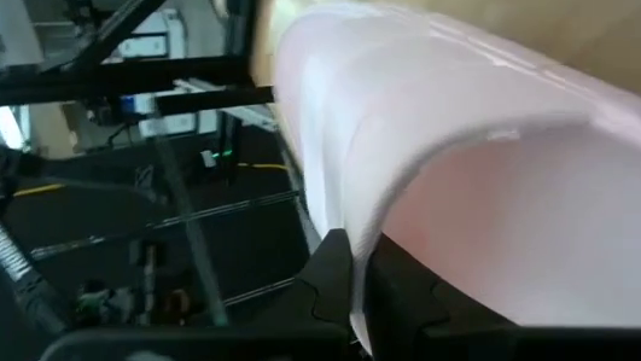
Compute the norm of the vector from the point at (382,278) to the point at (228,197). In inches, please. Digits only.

95

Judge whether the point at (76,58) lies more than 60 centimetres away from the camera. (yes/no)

no

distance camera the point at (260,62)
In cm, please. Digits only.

54

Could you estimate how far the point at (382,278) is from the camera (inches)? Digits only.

3

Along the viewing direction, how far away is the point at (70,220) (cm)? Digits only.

226

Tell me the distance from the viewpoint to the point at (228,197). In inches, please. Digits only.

95

